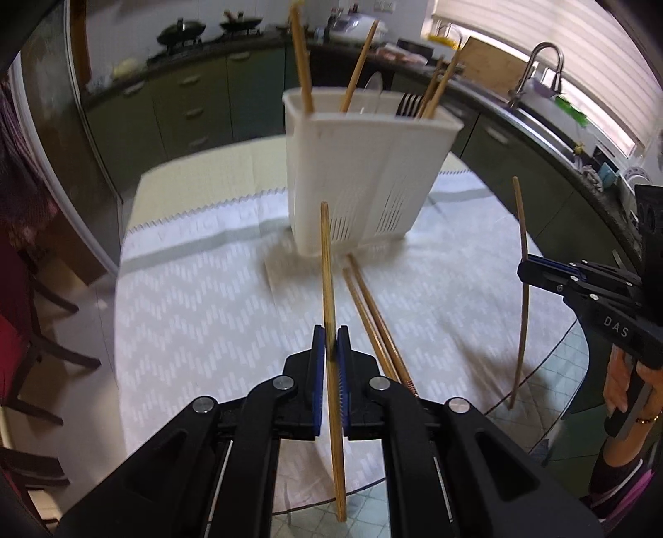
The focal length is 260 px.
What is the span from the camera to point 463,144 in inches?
29.57

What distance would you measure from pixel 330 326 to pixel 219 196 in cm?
27.4

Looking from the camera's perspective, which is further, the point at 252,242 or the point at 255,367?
the point at 252,242

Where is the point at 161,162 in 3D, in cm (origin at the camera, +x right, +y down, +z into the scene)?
(-107.7, -69.9, 127.0)

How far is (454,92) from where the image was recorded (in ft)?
2.133

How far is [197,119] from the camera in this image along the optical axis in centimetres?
120.8

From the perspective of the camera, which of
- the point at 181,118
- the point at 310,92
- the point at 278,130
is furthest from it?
the point at 278,130

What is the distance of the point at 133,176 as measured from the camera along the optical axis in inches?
46.85

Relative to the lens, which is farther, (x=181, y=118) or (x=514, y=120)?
(x=181, y=118)

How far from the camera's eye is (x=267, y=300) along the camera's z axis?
240 mm

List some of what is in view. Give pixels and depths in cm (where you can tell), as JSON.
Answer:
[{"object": "fork", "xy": [407, 104], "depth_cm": 19.8}, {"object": "white slotted utensil holder", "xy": [364, 166], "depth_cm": 18.4}, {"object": "tap", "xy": [530, 65]}, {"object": "grey-white patterned cloth", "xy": [199, 298], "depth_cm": 23.2}, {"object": "round glass table", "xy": [555, 373]}, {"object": "wooden chopstick", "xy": [327, 265]}]

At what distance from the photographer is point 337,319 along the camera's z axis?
236 mm

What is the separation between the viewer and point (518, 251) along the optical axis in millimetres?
321

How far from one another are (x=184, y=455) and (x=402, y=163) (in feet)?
0.731

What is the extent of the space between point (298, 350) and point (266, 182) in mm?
235

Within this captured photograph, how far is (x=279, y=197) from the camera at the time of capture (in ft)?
1.048

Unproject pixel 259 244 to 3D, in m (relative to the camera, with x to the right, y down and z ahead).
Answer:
(-0.078, -0.030, 0.274)

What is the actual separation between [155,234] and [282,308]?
0.200 m
